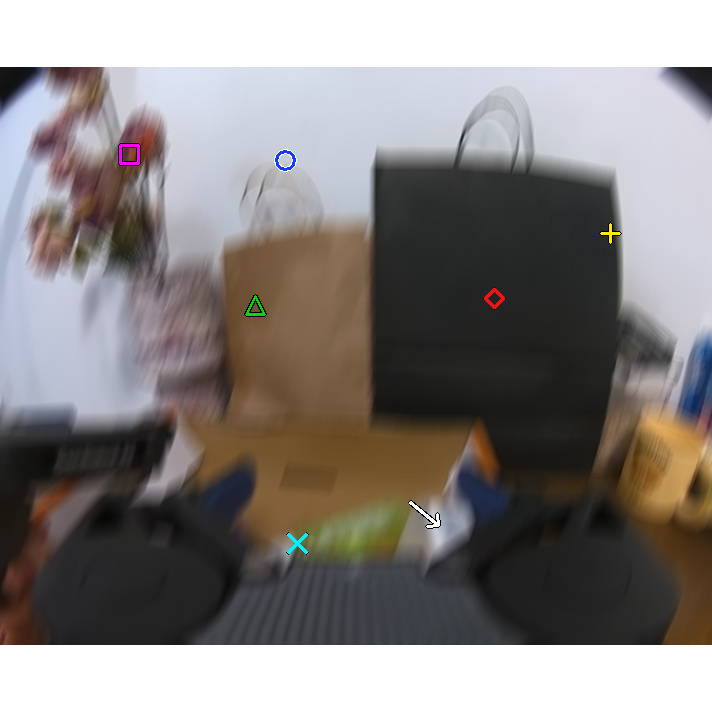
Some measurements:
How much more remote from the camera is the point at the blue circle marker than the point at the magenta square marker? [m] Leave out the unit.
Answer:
0.187
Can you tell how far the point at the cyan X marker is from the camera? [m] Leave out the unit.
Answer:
0.216
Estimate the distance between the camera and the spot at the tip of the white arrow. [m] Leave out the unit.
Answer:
0.177
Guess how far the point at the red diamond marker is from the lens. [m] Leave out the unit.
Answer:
0.276
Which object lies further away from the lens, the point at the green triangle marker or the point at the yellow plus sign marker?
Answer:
point at the green triangle marker
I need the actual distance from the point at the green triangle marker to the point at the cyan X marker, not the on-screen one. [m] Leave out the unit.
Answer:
0.285
